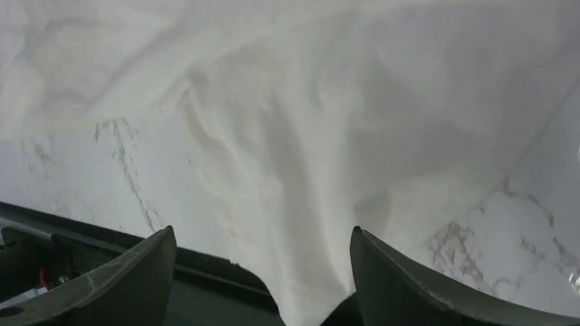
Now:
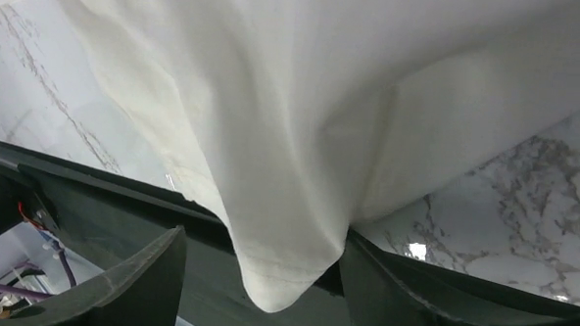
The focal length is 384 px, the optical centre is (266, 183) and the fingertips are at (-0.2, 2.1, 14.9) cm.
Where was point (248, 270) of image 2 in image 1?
[287, 300]
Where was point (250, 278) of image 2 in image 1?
[288, 306]
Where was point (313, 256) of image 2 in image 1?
[331, 293]
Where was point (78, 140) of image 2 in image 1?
[139, 215]
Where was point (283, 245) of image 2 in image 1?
[313, 283]
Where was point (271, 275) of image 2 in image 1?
[303, 304]
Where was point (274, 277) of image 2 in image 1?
[305, 306]
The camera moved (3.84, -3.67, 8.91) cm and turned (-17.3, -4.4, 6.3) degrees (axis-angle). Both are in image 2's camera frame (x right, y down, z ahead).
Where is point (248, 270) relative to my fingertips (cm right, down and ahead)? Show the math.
Same point in image 1: (287, 300)
Lens distortion: small
Corrected for the turn = (287, 300) rotated by (17.3, 4.4, -6.3) degrees = (321, 177)
Disparity in y = 177 − 270 = -93 px
Pixels from centre = 177 − 183 = -6 px
Depth = (focal length × move down − pixels from centre × move ahead) ÷ disparity = (384 × (-3.67) − (-6) × 8.91) ÷ (-93) = (-1409.28 − (-53.46)) ÷ (-93) = -1355.82 ÷ (-93) = 14.6 cm
Right of the camera = (x − centre x) × depth ÷ focal length = (248 − 266) × 14.6 ÷ 384 = -0.7 cm
Down from the camera = (y − centre y) × depth ÷ focal length = (270 − 183) × 14.6 ÷ 384 = 3.3 cm
From the fingertips = (right, down, depth) − fingertips = (-0.7, 3.3, 14.6) − (-0.2, 2.1, 14.9) = (-0.5, 1.2, -0.3) cm
Between the fingers? yes
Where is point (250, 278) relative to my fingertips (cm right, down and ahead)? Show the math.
Same point in image 1: (288, 306)
Lens distortion: small
Corrected for the turn = (288, 306) rotated by (17.3, 4.4, -6.3) degrees = (323, 182)
Disparity in y = 182 − 278 = -96 px
Pixels from centre = 182 − 183 = -1 px
Depth = (focal length × move down − pixels from centre × move ahead) ÷ disparity = (384 × (-3.67) − (-1) × 8.91) ÷ (-96) = (-1409.28 − (-8.91)) ÷ (-96) = -1400.37 ÷ (-96) = 14.6 cm
Right of the camera = (x − centre x) × depth ÷ focal length = (250 − 266) × 14.6 ÷ 384 = -0.6 cm
Down from the camera = (y − centre y) × depth ÷ focal length = (278 − 183) × 14.6 ÷ 384 = 3.6 cm
From the fingertips = (right, down, depth) − fingertips = (-0.6, 3.6, 14.6) − (-0.2, 2.1, 14.9) = (-0.4, 1.5, -0.3) cm
Between the fingers? yes
